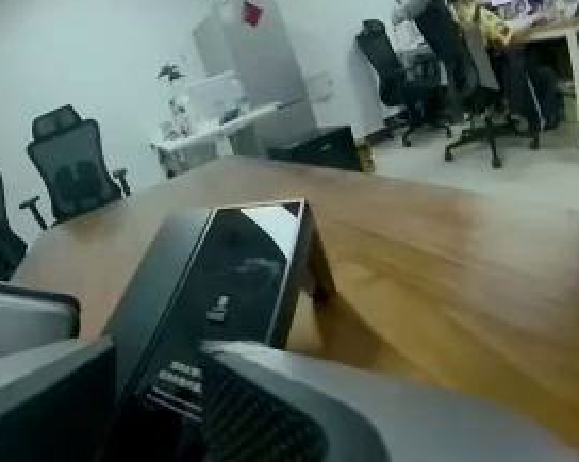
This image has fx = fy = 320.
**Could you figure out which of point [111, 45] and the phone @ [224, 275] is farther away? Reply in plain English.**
point [111, 45]

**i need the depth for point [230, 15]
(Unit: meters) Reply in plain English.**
Looks like 1.78 meters.

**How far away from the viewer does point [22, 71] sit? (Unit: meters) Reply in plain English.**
That's 1.56 meters.

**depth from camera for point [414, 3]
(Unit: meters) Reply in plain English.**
About 1.70 meters from the camera.

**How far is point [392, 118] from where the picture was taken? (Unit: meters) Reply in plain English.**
It's 3.09 meters away.

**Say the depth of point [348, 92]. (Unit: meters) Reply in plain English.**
Estimated at 2.75 meters.

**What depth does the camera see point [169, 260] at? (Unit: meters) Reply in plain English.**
Close to 0.21 meters.

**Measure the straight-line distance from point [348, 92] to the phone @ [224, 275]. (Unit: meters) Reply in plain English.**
My estimate is 2.89 meters.

